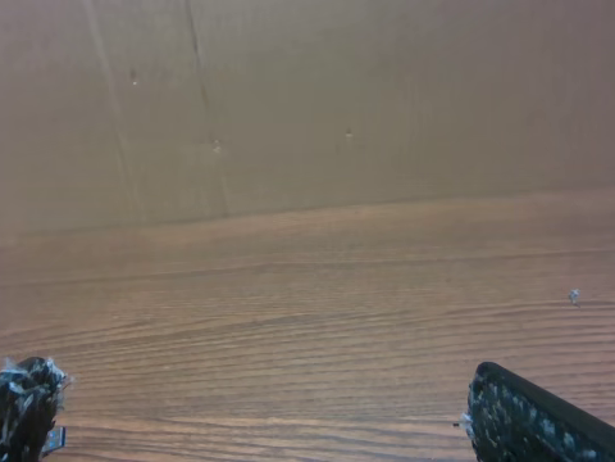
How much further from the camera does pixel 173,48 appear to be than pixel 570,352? 213 mm
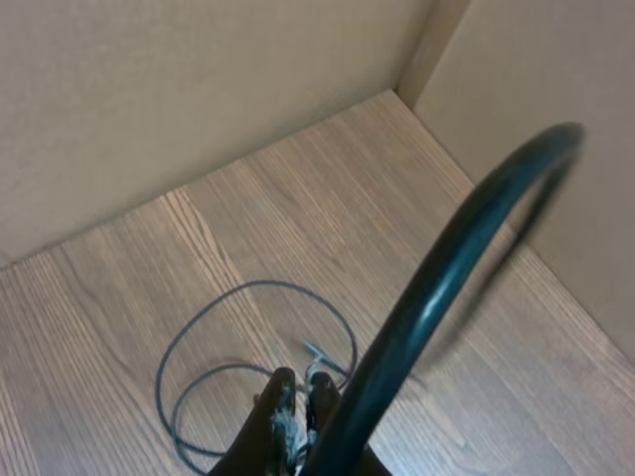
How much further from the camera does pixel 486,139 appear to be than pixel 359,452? 551 mm
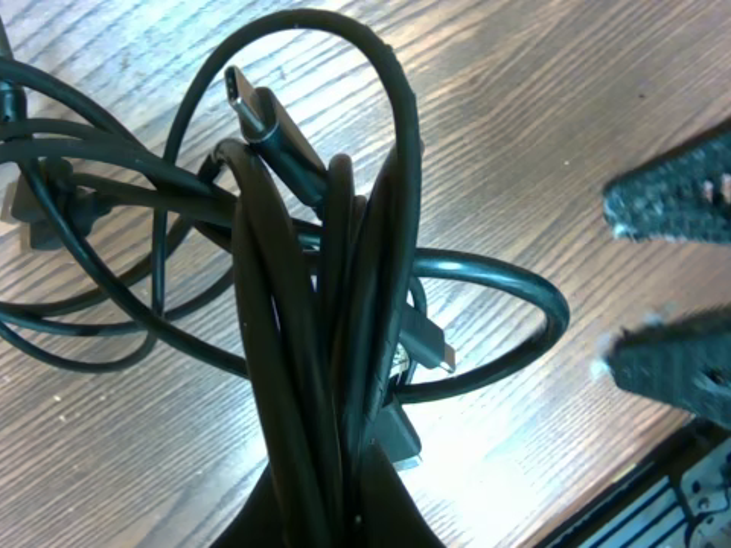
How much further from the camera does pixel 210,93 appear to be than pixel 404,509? 151 mm
